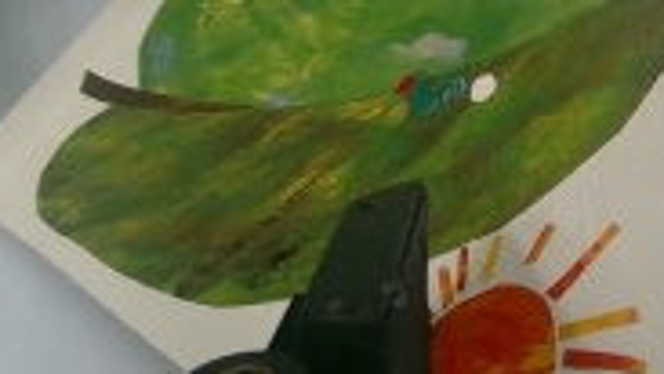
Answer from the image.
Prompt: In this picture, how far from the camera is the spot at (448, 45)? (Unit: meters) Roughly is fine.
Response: 0.16

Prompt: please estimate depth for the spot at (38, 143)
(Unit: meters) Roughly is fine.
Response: 0.21

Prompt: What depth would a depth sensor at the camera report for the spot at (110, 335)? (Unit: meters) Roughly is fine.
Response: 0.19

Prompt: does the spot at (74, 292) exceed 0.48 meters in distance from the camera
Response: no

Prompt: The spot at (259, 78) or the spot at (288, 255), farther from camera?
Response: spot at (259, 78)

